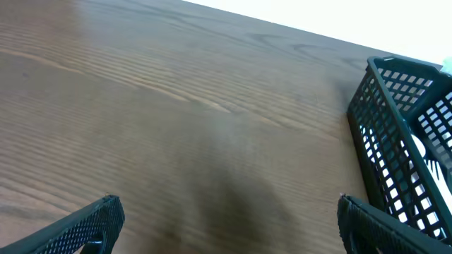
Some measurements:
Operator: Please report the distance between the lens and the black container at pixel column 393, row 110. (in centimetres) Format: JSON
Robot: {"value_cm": 23.9}
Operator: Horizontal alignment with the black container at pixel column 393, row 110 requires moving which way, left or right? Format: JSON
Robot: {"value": "right"}
